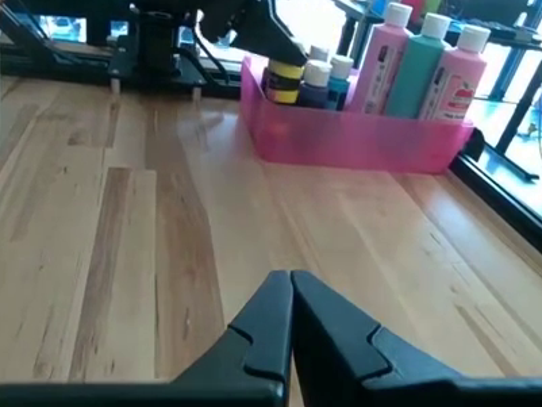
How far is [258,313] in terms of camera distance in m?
0.079

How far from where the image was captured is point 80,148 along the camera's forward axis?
0.426 metres

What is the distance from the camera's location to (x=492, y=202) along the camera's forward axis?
49.1cm

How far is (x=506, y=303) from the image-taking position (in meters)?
0.351

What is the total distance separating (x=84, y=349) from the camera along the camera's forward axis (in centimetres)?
23.9

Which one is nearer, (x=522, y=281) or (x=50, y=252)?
(x=50, y=252)

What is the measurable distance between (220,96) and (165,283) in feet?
1.256

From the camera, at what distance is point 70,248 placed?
1.003 feet

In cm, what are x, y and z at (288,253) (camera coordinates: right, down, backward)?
(1.4, 4.0, -34.9)

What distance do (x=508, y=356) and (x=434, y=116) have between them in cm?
28.4

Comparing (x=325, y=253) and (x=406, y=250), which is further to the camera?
(x=406, y=250)

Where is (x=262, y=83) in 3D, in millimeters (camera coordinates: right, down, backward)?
(-10, -137, -504)

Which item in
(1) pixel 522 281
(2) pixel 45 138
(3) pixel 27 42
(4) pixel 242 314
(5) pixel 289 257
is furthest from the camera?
(3) pixel 27 42

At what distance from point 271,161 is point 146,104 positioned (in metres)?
0.189

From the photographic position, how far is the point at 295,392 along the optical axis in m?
0.243

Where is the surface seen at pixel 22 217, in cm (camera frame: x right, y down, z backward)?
(-18.8, 1.0, -32.3)

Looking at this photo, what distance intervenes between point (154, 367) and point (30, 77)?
46.7 cm

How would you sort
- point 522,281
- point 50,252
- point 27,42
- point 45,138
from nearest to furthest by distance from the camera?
point 50,252 < point 522,281 < point 45,138 < point 27,42

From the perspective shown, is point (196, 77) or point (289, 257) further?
point (196, 77)

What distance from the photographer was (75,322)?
0.830 feet

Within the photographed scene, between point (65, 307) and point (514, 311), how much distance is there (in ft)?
1.068

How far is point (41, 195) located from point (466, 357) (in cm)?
34.0

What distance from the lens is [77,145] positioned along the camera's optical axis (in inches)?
16.94
